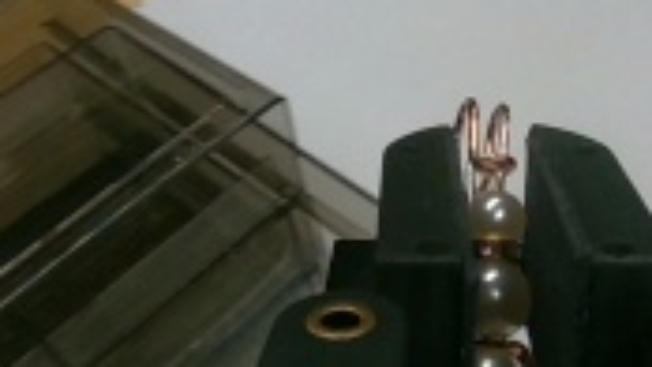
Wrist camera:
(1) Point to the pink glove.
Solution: No pink glove in view.
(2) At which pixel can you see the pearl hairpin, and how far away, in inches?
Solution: (492, 327), 3.8 inches
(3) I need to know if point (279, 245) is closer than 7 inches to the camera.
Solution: No.
